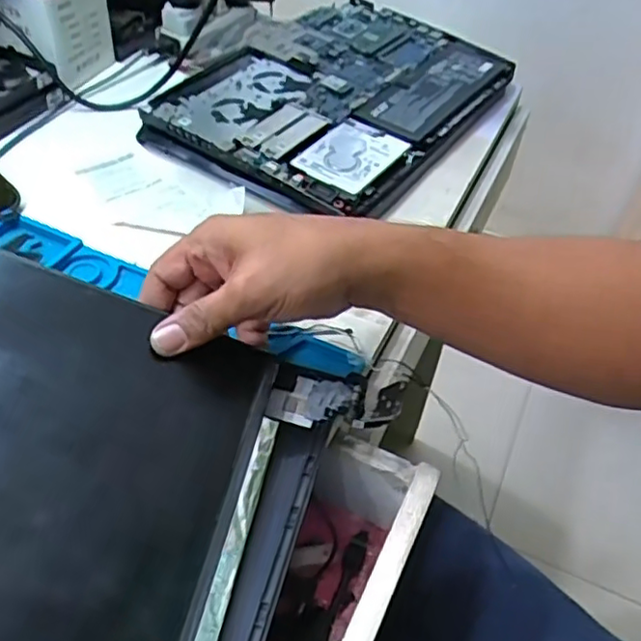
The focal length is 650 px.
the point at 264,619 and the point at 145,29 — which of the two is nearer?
the point at 264,619

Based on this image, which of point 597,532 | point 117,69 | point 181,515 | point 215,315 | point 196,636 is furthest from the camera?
point 597,532

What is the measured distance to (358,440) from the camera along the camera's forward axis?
1.432 ft

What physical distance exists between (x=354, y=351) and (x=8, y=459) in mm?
229

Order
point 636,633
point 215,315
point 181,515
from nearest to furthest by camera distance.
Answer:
1. point 181,515
2. point 215,315
3. point 636,633

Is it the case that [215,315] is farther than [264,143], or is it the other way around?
[264,143]

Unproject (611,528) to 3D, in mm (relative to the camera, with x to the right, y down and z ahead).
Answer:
(559, 399, 1229)

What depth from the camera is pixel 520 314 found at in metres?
0.386

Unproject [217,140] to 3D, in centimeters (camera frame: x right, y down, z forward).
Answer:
(-9.5, -16.6, 60.1)

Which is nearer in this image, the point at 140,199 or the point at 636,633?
the point at 140,199

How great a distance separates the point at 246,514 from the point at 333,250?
0.152 meters

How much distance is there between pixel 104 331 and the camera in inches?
14.87

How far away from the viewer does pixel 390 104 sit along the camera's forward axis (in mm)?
665

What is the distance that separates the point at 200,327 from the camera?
0.375 meters

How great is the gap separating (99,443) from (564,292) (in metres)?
0.273

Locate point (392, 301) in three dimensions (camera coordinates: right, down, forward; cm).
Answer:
(4.3, -1.1, 38.9)

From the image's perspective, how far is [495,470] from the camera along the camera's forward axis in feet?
3.972

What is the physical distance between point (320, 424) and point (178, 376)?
9.4cm

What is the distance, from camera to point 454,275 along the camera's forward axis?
0.378 m

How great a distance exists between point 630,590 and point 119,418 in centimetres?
105.7

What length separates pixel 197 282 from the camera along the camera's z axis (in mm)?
399

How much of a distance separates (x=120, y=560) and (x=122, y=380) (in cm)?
9.9

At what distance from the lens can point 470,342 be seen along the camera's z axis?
1.334 feet
